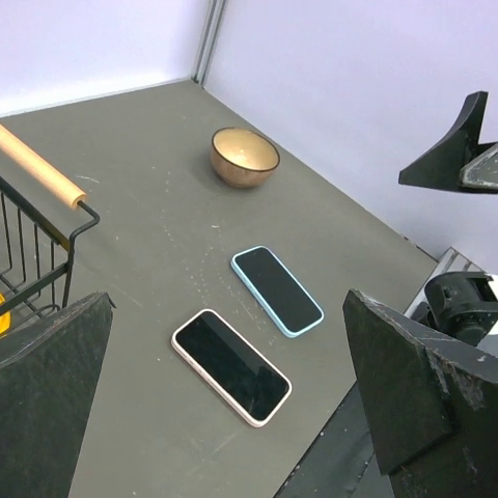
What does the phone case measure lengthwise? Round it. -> 15 centimetres.
